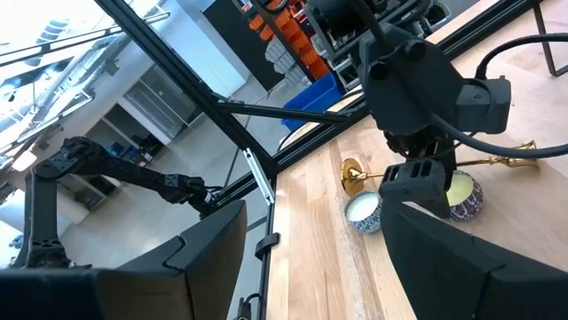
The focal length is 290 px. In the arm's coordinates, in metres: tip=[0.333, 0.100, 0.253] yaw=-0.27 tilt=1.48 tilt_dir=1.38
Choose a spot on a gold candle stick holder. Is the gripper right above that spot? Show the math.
Gold candle stick holder: pixel (353, 177)
Where the gripper would land: below the image
Offset right in the image ≈ -0.038 m
Offset up in the image ≈ 0.314 m
Image right, in the arm's axes = (cos(yaw), sin(yaw)) = (cos(-0.27), sin(-0.27)) = (0.964, -0.267)
Image up, in the arm's axes = (-sin(yaw), cos(yaw)) = (0.267, 0.964)
Move = offset right × image right + offset up × image up = -0.038 × (0.964, -0.267) + 0.314 × (0.267, 0.964) = (0.047, 0.313) m
Target = tip + move = (0.333, 0.100) + (0.047, 0.313) = (0.380, 0.413) m
Length of the move = √(0.047² + 0.313²) = 0.317 m
Lined up (within 0.02 m)? 0.317 ≥ 0.02, so no
